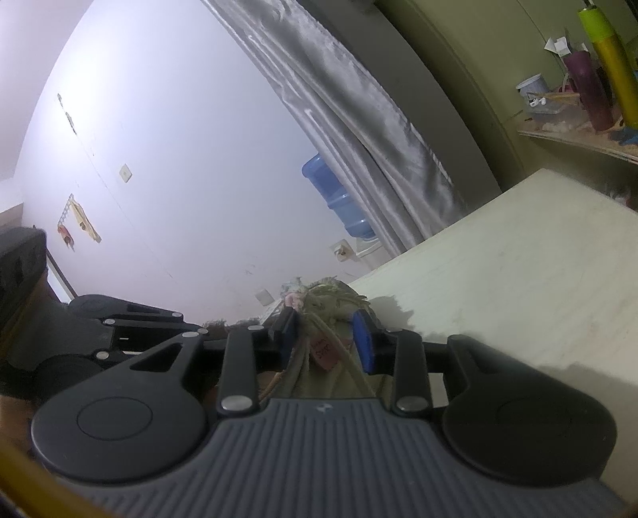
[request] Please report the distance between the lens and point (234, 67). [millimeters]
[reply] 1158 mm
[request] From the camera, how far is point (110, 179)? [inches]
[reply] 59.1 in
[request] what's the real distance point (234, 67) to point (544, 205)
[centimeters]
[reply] 137.6 cm
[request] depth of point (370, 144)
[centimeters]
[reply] 68.5 cm
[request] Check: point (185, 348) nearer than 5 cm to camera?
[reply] No
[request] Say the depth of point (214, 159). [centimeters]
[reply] 136.1 cm
